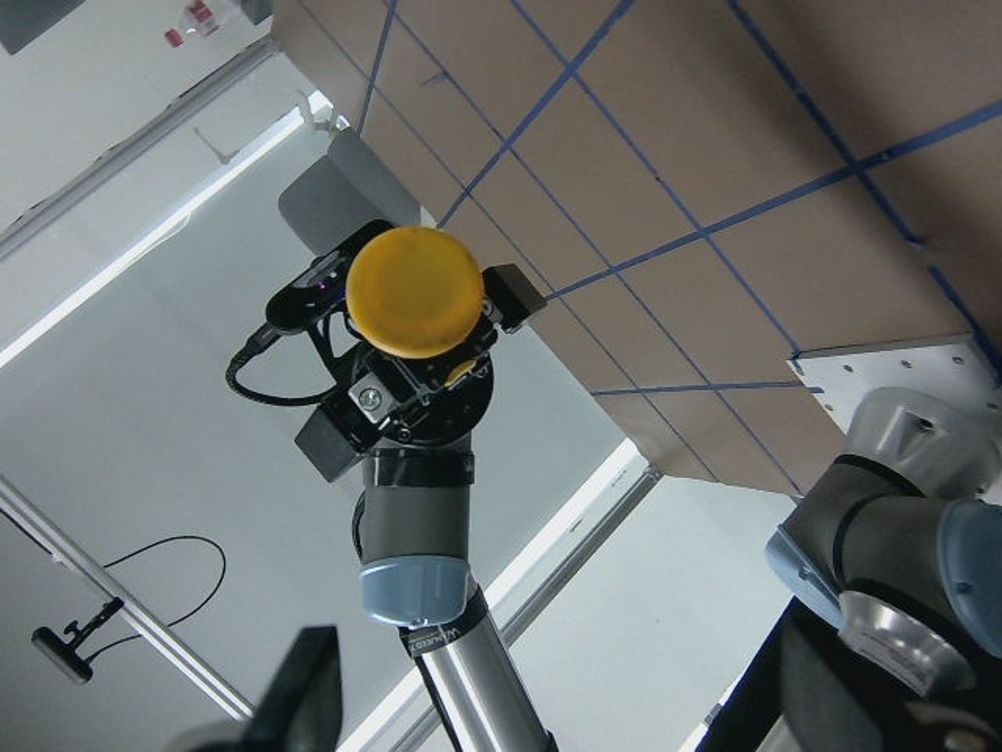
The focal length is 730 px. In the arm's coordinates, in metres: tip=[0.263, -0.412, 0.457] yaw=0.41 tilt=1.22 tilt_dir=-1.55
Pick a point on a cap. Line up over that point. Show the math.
Cap: at (415, 289)
Going straight down, the gripper lands: right of the picture
Offset right in the picture ≈ -0.126 m
Offset up in the picture ≈ -0.072 m
Picture right, in the arm's axes = (cos(yaw), sin(yaw)) = (cos(0.41), sin(0.41)) = (0.917, 0.399)
Picture up, in the arm's axes = (-sin(yaw), cos(yaw)) = (-0.399, 0.917)
Move = offset right · picture right + offset up · picture up = -0.126 · (0.917, 0.399) + (-0.072) · (-0.399, 0.917) = (-0.087, -0.116) m
Goal = tip + move = (0.263, -0.412) + (-0.087, -0.116) = (0.176, -0.528) m
Distance to move = √((-0.087)² + (-0.116)²) = 0.145 m
Lined up already (within 0.02 m)? 0.145 ≥ 0.02, so no
